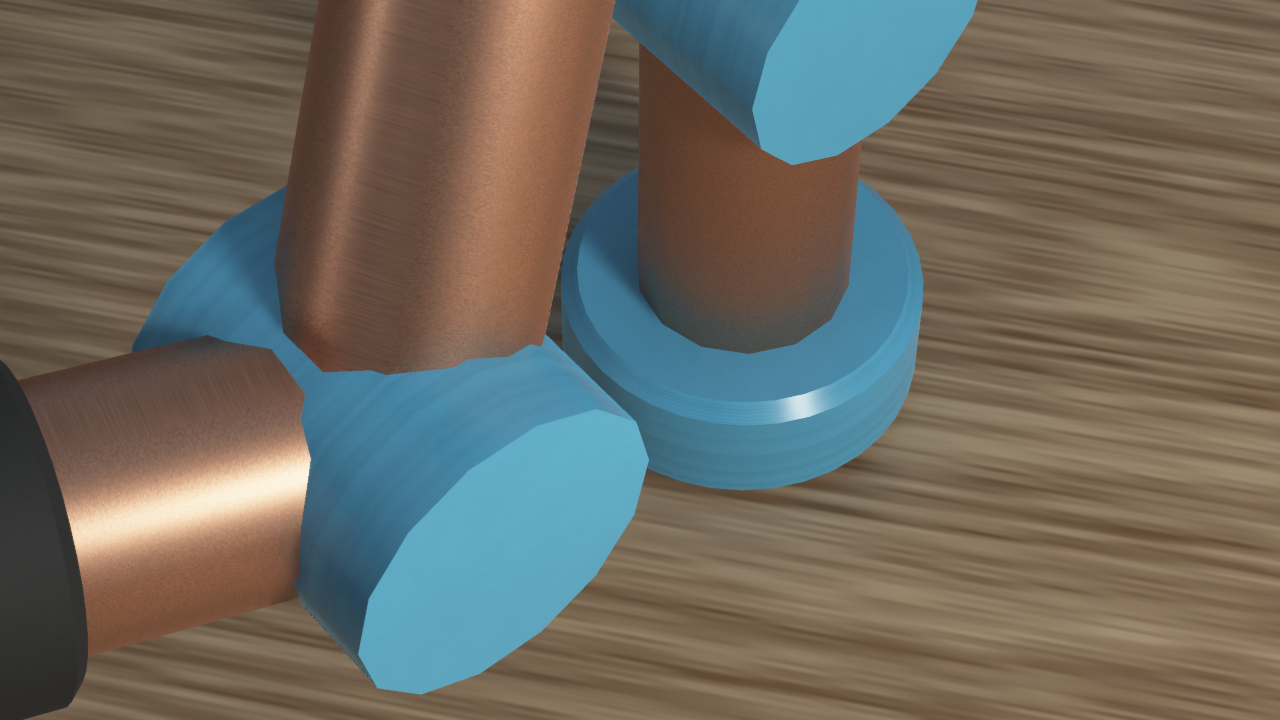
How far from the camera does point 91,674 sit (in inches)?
29.72

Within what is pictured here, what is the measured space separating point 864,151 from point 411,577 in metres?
0.318

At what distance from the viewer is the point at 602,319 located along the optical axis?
2.548 ft

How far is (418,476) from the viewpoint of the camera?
22.18 inches

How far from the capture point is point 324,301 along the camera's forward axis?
57.3cm

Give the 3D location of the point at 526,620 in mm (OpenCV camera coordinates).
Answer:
(-22, 50, 613)

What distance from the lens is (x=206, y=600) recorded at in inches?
22.65

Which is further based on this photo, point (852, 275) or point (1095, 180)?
point (1095, 180)

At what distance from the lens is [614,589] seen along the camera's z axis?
30.33 inches

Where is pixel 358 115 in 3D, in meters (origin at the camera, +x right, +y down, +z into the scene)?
(-0.049, -0.043, 0.558)

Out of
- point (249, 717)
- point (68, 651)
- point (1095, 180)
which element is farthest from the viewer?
point (1095, 180)

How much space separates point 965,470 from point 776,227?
0.315ft

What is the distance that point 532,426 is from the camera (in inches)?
22.31

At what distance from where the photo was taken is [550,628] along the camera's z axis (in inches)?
30.06

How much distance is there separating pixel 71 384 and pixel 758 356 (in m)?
0.237

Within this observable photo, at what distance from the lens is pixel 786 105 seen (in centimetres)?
67.3

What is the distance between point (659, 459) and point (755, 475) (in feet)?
0.079

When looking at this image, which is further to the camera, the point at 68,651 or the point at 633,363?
the point at 633,363

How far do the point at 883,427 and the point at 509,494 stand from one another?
23.2 cm

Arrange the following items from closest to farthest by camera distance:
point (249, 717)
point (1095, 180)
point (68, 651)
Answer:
point (68, 651), point (249, 717), point (1095, 180)

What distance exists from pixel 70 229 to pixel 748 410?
198mm

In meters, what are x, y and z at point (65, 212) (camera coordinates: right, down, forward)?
(-0.152, -0.039, 0.842)

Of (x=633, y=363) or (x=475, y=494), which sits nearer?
(x=475, y=494)
